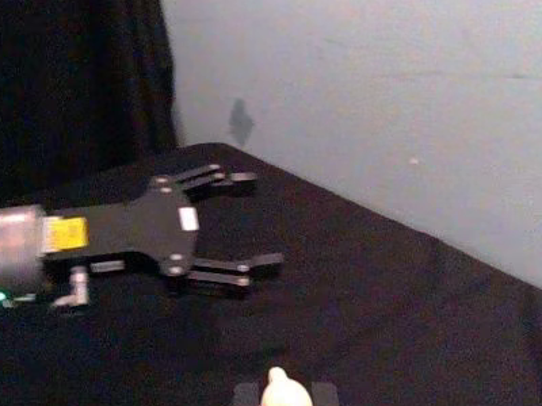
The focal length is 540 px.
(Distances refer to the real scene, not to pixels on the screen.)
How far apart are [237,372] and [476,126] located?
0.973 ft

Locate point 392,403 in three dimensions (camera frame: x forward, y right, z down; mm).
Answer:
(363, 84, 139)

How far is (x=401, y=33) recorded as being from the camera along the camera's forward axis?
514mm

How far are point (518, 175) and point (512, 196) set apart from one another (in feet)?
0.071

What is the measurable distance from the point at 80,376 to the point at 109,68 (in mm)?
648

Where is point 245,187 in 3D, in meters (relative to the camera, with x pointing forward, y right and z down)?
(0.382, -0.018, -0.011)

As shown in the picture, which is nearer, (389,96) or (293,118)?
(389,96)

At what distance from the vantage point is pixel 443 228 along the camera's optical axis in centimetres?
54.7

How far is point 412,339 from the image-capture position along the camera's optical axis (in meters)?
0.419

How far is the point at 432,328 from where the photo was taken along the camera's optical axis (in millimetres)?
428

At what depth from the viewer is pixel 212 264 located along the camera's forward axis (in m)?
0.328

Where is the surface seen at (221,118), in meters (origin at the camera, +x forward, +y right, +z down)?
(0.854, -0.079, -0.134)

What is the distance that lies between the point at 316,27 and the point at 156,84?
0.410m

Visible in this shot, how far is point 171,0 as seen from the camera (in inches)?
33.74

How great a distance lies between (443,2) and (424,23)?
0.027 meters

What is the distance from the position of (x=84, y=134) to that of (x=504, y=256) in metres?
0.732

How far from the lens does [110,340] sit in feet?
1.455

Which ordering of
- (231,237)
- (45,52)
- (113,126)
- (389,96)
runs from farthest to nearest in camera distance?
(113,126) → (45,52) → (231,237) → (389,96)

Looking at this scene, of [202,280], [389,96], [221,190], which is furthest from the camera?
[389,96]

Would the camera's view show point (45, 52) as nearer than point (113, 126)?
Yes

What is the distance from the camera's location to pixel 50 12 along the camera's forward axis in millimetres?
856

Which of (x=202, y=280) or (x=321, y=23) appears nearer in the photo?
(x=202, y=280)

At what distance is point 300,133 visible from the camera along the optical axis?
0.698 meters
